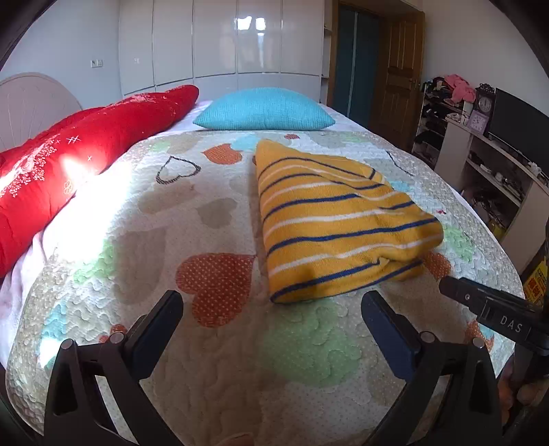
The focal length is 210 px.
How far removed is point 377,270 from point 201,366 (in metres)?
0.188

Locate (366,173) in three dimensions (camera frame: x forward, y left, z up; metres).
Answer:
(0.295, -0.145, 0.086)

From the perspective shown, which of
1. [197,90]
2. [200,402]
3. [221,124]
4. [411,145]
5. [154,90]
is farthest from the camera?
[411,145]

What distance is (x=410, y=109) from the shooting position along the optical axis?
184.2 cm

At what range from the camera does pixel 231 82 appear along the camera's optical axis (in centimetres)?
165.2

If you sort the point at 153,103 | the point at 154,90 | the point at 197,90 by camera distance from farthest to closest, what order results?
the point at 154,90, the point at 197,90, the point at 153,103

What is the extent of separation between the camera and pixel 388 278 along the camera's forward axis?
7.91 inches

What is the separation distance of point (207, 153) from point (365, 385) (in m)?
0.524

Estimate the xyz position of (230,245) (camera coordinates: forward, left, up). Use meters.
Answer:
(0.249, 0.050, -0.019)

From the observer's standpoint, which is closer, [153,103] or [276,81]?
[153,103]

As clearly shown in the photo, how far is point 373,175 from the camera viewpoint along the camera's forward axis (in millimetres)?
297

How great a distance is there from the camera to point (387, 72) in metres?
1.997

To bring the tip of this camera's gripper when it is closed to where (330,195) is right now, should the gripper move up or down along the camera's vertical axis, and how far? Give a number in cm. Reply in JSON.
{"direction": "up", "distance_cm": 7.1}

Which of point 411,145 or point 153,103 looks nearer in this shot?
point 153,103

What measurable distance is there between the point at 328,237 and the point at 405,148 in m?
2.691

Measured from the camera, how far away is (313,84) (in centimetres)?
175.4

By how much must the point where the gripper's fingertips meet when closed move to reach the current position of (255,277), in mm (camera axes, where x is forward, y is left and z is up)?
(87, 18, -15)

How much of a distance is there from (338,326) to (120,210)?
37.6 centimetres

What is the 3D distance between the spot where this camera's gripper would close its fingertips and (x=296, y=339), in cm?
7.1

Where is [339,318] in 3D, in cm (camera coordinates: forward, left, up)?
(17.8, -6.3, -8.3)

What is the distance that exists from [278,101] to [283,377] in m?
0.658

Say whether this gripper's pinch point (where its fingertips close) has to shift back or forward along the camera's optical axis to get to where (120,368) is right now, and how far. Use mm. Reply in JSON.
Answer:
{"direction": "back", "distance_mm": 86}

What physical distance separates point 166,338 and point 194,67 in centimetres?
225.0

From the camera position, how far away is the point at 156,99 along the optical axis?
0.675 m

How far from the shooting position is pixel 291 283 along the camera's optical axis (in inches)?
6.91

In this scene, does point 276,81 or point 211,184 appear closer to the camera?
point 211,184

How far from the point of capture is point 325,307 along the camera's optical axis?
7.40 inches
